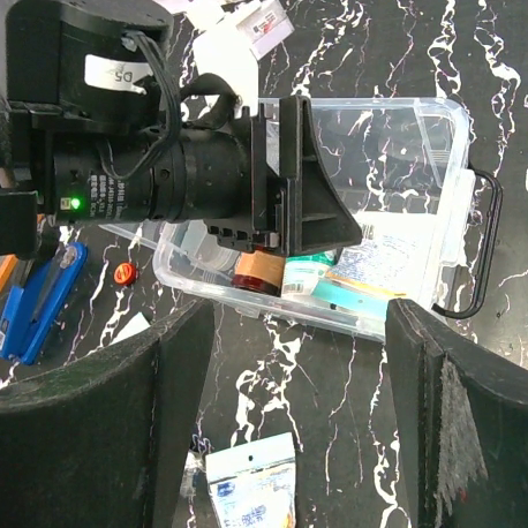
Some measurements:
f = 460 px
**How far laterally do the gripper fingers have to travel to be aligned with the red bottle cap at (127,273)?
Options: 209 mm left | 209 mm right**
209 mm left

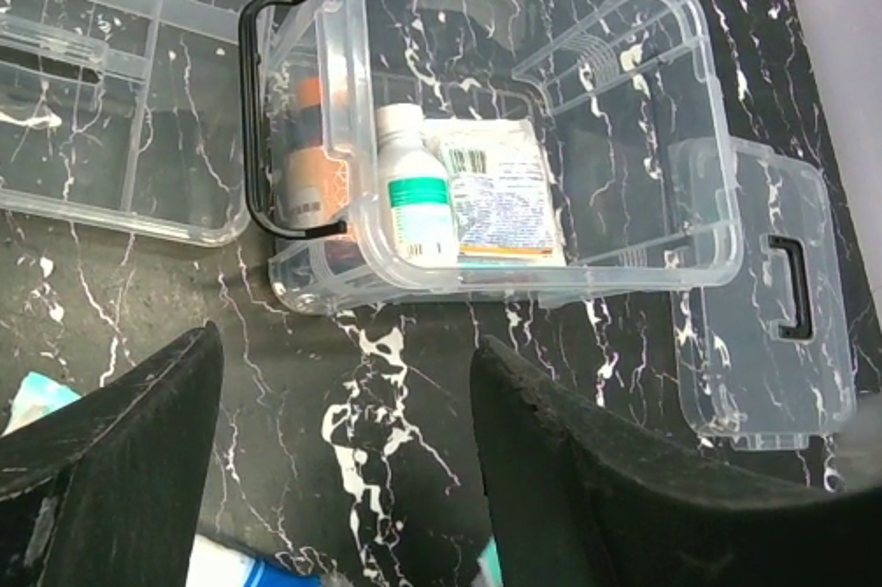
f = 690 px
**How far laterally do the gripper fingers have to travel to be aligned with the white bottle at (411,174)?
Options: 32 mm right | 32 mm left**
32 mm right

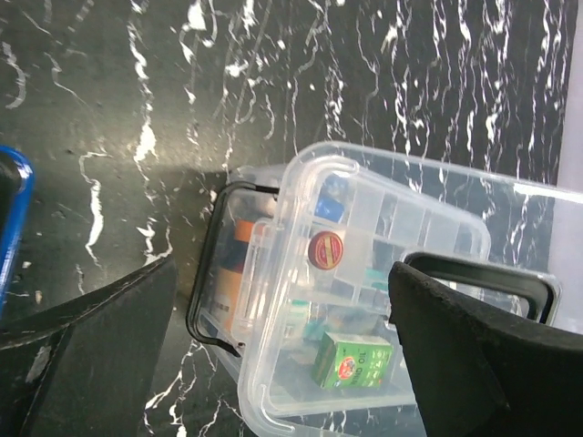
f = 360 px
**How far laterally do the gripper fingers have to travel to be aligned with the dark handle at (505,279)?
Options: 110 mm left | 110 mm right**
110 mm right

